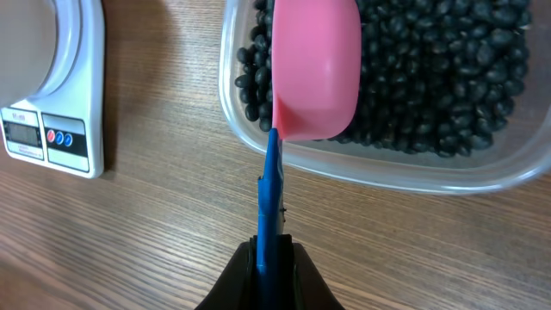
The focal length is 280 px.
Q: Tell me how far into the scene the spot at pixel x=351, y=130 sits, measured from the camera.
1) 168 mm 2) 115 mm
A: 1
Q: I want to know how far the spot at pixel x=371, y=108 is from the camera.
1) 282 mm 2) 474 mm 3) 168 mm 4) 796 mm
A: 3
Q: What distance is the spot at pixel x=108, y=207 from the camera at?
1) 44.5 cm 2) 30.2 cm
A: 2
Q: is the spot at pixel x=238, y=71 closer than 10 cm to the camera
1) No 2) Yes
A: 1
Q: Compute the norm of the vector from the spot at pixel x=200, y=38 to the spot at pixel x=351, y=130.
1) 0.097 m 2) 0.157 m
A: 2
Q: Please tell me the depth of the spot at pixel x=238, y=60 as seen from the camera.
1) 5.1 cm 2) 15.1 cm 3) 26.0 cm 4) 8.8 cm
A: 2
